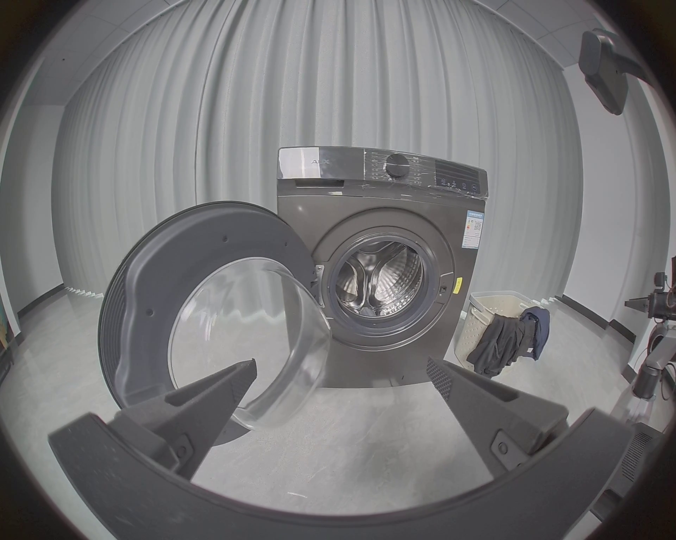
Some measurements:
Measured from the camera, pixel (332,284) is 51.9 cm away.
In camera coordinates, pixel (336,415) has a depth of 56.7 cm.
Seen from the camera, pixel (331,179) lies at a depth of 41.2 cm.
